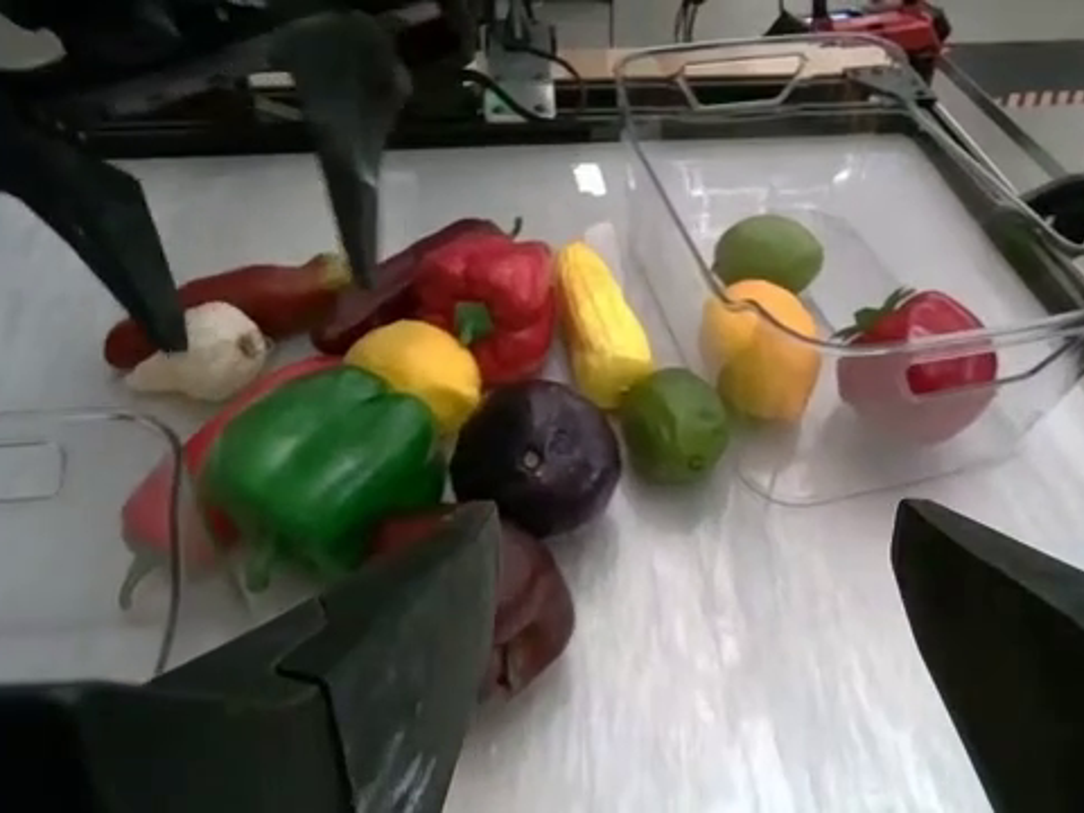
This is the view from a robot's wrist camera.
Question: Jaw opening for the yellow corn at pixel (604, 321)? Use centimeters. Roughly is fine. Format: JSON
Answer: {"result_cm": 4}

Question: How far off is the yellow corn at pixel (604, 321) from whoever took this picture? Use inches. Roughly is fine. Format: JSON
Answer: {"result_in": 14}

